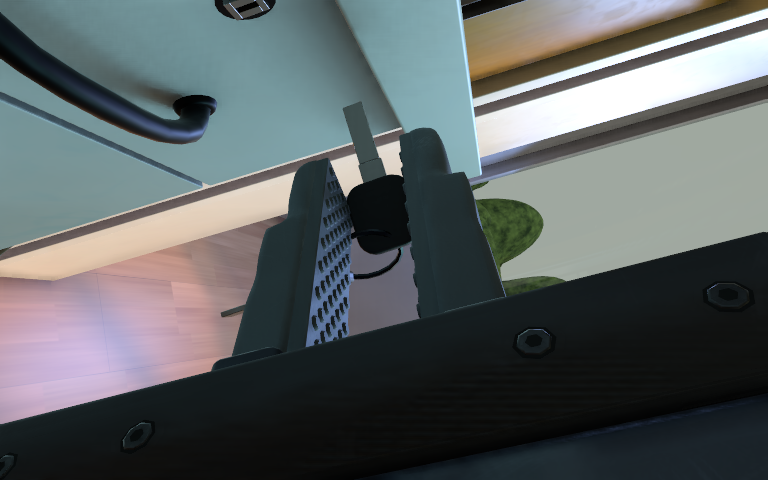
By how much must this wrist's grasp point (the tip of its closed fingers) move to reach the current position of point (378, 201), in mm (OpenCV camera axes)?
(1, 7, 0)

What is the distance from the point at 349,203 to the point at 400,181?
0.052 ft

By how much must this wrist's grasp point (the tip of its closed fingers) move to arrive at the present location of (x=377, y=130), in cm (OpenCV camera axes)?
(-0.1, -4.2, 14.5)

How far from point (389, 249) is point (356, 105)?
4.4 centimetres

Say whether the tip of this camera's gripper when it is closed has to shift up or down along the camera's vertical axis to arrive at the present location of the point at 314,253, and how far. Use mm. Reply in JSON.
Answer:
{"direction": "down", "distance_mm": 21}

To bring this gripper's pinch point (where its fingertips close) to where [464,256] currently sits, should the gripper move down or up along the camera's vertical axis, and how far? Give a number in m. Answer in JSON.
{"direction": "down", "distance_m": 0.021}

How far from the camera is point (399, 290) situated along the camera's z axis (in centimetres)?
214.7

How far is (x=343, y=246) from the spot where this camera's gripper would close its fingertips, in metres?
0.03

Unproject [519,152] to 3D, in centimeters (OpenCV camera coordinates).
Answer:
(52.2, -33.7, 209.5)

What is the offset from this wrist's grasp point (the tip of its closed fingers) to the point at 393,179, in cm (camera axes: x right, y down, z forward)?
(0.5, 0.1, 0.0)

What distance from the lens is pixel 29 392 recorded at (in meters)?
0.86

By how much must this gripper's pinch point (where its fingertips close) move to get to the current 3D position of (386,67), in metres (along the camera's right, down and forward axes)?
(0.004, -0.035, 0.012)

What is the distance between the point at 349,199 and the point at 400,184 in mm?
15

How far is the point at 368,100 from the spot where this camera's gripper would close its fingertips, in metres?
0.12

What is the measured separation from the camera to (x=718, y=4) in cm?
53.0

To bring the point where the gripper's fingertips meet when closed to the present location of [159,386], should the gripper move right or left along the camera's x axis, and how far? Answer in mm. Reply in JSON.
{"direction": "left", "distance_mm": 28}

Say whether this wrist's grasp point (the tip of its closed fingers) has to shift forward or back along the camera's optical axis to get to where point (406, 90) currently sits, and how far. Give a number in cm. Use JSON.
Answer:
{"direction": "forward", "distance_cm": 3.1}

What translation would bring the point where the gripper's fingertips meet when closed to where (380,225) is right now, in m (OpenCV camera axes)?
(0.002, 0.014, -0.001)

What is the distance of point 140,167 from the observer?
27.5 centimetres

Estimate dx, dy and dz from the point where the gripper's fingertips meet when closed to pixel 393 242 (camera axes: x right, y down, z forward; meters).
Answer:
(0.005, 0.019, -0.003)
